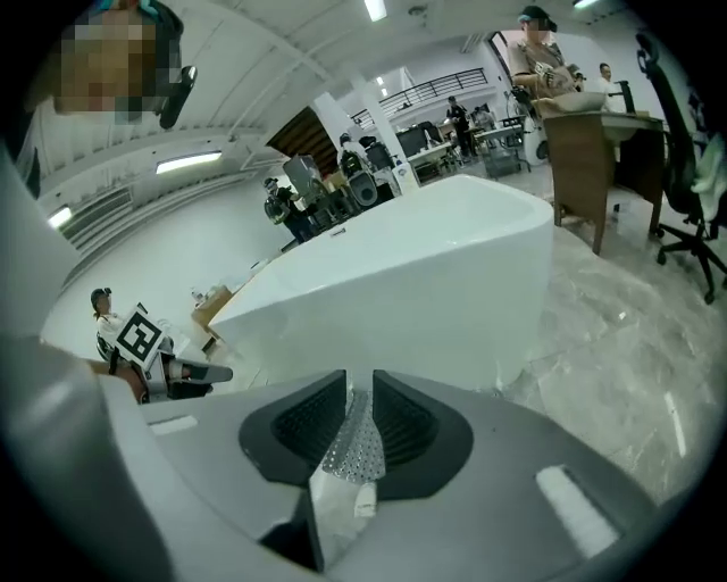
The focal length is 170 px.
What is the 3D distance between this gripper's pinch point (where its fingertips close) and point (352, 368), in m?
0.531

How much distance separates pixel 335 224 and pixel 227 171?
9.655ft

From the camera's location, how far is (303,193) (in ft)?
10.522

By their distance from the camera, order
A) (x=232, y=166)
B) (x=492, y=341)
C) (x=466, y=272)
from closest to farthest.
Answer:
1. (x=466, y=272)
2. (x=492, y=341)
3. (x=232, y=166)

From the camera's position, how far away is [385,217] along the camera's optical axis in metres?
0.845

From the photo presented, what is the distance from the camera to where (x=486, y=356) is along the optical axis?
37.2 cm

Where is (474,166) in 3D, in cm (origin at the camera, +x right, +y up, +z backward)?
(196.8, 214.3, -235.8)

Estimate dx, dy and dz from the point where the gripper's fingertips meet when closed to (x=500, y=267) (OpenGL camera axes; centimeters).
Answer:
(23.4, 8.5, -13.3)

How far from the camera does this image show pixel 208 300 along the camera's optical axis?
83.23 inches

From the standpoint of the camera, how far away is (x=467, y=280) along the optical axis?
270 mm

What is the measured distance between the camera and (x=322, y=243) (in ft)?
3.459

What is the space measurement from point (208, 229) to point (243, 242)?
0.847 meters

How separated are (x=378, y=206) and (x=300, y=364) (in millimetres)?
847

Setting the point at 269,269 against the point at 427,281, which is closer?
the point at 427,281

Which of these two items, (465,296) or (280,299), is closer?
(465,296)

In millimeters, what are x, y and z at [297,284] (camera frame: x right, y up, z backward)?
(-518, 20, -1292)

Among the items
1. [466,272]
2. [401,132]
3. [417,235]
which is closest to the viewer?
[466,272]

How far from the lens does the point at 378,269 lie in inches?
12.11

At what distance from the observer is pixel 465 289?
282 mm

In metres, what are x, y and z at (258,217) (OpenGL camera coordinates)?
(-2.713, 1.803, -3.870)

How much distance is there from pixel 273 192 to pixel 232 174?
2.090 m

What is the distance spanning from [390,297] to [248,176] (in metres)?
5.049

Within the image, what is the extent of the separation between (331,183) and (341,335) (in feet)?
10.556

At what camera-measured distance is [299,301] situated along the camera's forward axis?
417mm

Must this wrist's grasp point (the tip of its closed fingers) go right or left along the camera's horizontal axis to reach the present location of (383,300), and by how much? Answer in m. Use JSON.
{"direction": "right", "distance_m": 0.048}

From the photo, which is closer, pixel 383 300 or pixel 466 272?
pixel 466 272

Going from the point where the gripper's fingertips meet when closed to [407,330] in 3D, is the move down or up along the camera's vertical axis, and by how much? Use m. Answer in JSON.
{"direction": "down", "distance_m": 0.046}
